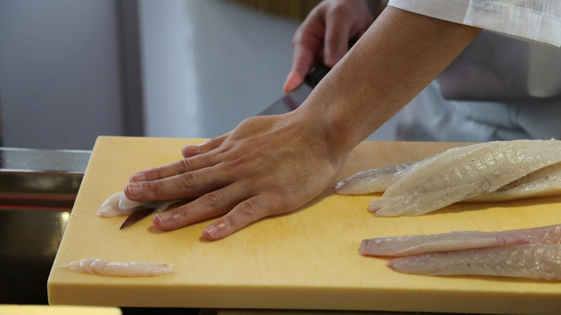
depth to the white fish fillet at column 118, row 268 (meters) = 0.735
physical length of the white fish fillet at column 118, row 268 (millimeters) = 93
